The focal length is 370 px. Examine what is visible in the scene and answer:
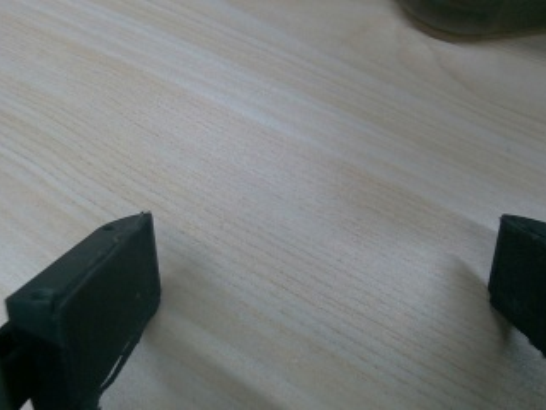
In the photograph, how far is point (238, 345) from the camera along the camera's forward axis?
9.4cm

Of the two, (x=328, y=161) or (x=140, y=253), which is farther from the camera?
(x=328, y=161)

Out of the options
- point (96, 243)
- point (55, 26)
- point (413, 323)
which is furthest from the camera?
point (55, 26)

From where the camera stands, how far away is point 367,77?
13.4 cm

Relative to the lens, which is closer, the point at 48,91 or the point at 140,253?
the point at 140,253

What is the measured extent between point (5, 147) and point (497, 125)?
16.4 centimetres

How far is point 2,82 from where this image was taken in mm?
140

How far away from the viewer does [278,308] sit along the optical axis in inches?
3.84

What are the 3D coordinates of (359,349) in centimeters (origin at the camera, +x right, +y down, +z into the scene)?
(2.2, 3.6, 9.2)

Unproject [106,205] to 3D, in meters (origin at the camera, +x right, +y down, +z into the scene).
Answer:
(-0.050, 0.000, 0.114)

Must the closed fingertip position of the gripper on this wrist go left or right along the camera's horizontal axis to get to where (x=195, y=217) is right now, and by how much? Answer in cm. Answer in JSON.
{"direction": "left", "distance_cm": 3.7}

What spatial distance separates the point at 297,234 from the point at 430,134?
0.190ft

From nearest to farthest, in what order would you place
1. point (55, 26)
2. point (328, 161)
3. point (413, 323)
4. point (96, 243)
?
point (96, 243), point (413, 323), point (328, 161), point (55, 26)

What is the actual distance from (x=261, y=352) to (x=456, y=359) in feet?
0.16

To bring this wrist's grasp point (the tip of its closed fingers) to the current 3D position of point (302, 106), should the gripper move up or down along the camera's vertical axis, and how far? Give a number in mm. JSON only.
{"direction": "up", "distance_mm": 41}

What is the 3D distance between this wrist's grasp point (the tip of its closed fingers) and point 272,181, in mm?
20

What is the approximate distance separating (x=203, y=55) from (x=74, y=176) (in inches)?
2.54

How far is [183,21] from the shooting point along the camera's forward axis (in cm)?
15.2

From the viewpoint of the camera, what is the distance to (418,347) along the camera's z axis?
91mm

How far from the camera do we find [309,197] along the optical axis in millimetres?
112

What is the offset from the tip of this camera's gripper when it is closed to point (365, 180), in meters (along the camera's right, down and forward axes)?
(0.015, -0.014, 0.002)

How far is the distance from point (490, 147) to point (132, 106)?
12.2 cm

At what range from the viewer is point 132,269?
0.238 feet

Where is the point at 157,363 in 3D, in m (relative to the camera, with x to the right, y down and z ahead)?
(-0.028, 0.039, 0.093)

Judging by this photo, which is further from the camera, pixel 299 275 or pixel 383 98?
pixel 383 98

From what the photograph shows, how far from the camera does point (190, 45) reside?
0.478 feet
